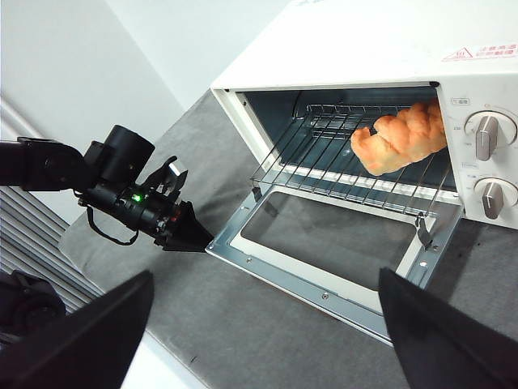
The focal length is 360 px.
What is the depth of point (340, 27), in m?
0.416
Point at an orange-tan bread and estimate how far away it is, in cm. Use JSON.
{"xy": [405, 138], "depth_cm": 36.1}
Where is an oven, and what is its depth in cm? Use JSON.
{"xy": [316, 230], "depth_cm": 50.9}
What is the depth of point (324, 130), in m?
0.580
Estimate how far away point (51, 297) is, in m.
0.504
